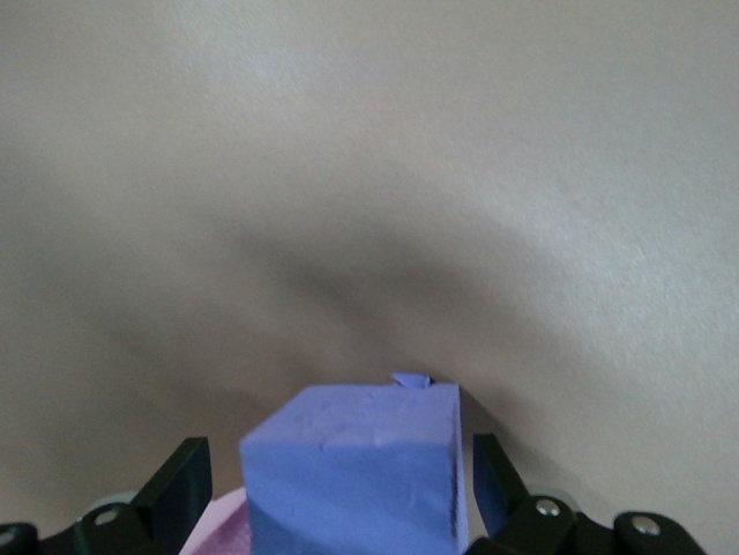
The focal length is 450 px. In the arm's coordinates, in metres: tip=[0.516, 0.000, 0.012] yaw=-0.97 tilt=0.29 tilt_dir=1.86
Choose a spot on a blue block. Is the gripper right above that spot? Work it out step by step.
Blue block: at (355, 471)
Going straight down, the gripper lands at: (343, 442)
Error right in the image ~ 0.019 m
Error up in the image ~ 0.012 m (measured parallel to the ground, though from here the point appears below the landing spot)
Image right, in the arm's axes = (cos(yaw), sin(yaw)) = (cos(-0.97), sin(-0.97)) = (0.565, -0.825)
Image up, in the arm's axes = (-sin(yaw), cos(yaw)) = (0.825, 0.565)
Move = error right * image right + error up * image up = 0.019 * (0.565, -0.825) + 0.012 * (0.825, 0.565) = (0.021, -0.009) m
Goal = tip + move = (0.516, 0.000) + (0.021, -0.009) = (0.537, -0.009) m
Length of the move = sqrt(0.021**2 + (-0.009)**2) = 0.023 m
Lined up (within 0.02 m)? 0.023 >= 0.02, so no
